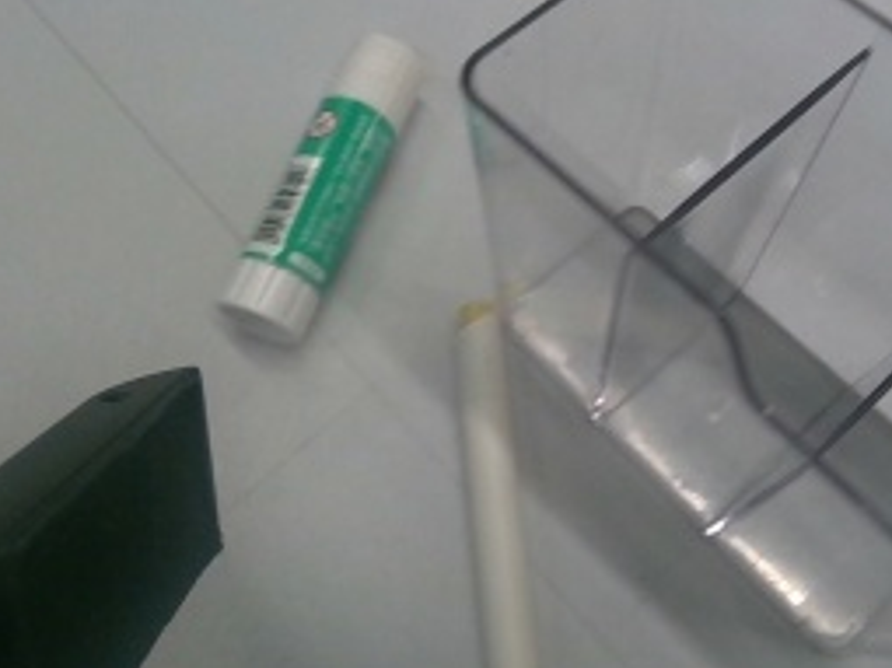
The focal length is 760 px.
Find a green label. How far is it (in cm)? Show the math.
Pixel: (302, 232)
Endpoints: (288, 170), (363, 208)
Size in pixels = sqrt((363 - 288)**2 + (208 - 170)**2) = 84 px
Actual size ~ 2.3 cm
Depth = focal length * actual size / size in pixels = 760 * 2.3 / 84 = 20.8 cm
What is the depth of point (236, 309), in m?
0.207
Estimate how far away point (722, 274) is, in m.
0.224
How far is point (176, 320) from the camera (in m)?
0.229
